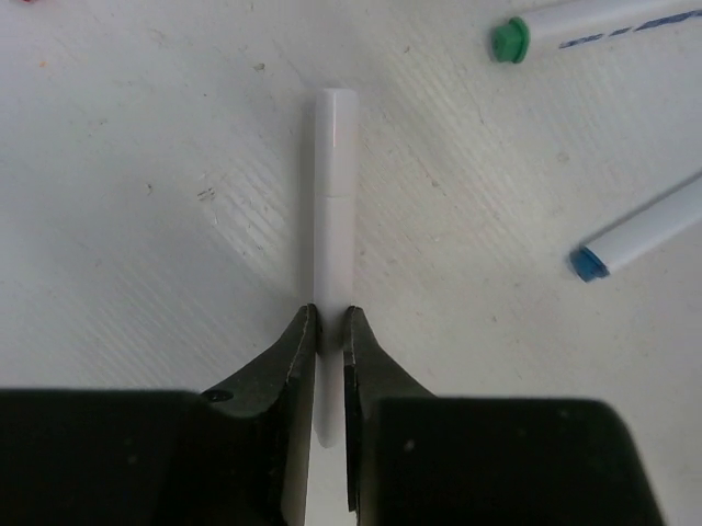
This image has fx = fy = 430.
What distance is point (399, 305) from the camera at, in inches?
6.2 in

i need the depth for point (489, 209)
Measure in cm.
14.6 cm

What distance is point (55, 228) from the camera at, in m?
0.147 m

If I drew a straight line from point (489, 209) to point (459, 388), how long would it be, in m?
0.072 m

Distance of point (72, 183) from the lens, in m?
0.142 m

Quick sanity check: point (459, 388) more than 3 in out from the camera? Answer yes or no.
yes

